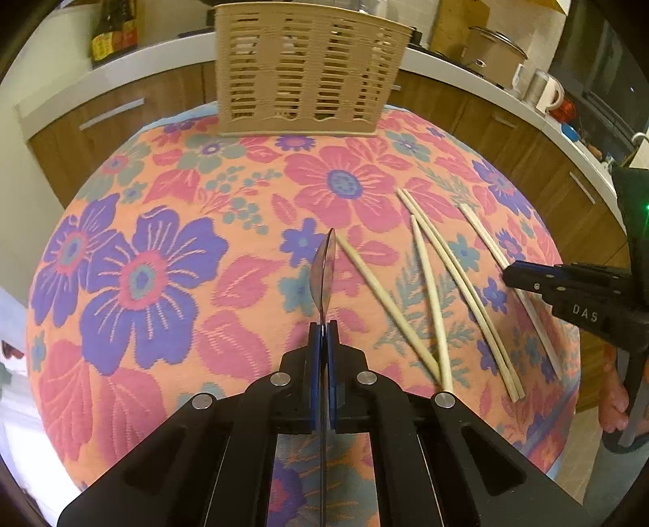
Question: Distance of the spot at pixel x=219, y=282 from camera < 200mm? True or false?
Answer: True.

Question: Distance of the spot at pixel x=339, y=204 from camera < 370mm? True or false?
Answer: True.

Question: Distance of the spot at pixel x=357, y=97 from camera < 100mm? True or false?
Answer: False.

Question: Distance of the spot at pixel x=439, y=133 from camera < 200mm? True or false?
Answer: False.

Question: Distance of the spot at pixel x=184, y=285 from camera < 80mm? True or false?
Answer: False.

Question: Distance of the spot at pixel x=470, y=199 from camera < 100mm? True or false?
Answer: False.

